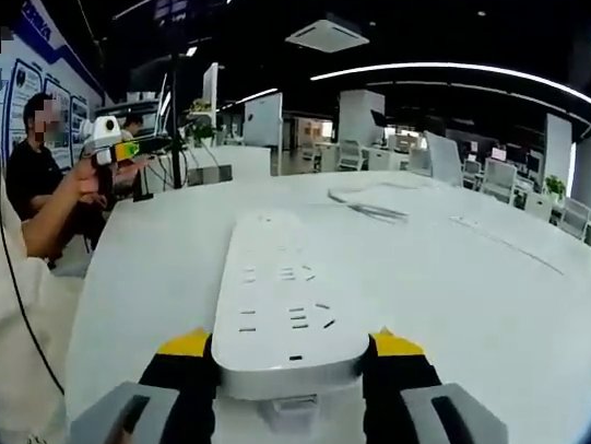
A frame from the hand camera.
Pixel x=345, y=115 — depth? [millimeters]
6132 mm
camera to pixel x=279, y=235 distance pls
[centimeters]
19.7 cm
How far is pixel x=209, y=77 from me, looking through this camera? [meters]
2.943 m
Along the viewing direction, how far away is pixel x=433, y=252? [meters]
0.262 m
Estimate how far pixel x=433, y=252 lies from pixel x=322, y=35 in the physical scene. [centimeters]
346.9 cm
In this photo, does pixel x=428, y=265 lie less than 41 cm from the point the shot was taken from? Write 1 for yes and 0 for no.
1
